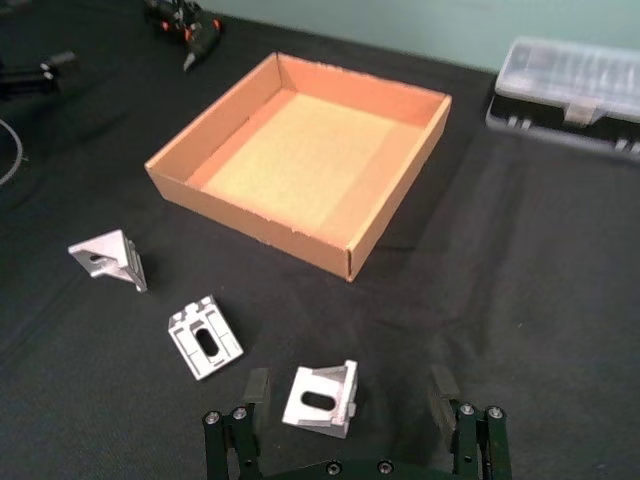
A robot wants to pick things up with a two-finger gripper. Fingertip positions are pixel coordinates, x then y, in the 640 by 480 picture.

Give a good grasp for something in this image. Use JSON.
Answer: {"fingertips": [[170, 366], [245, 322]]}

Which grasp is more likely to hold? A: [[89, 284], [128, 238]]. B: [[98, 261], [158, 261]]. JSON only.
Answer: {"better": "A", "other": "finger_hits_object"}

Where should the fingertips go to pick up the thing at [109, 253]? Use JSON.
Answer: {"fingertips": [[99, 286], [154, 245]]}

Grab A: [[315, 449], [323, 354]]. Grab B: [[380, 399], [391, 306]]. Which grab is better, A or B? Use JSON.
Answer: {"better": "A", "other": "slips"}

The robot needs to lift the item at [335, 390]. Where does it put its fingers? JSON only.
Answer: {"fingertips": [[331, 468], [339, 347]]}

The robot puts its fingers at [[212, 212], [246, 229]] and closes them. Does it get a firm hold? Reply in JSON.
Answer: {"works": false, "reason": "too_narrow"}

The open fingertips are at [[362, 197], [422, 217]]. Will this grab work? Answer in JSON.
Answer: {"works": true}

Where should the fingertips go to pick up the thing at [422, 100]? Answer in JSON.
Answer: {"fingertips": [[381, 173], [433, 191]]}

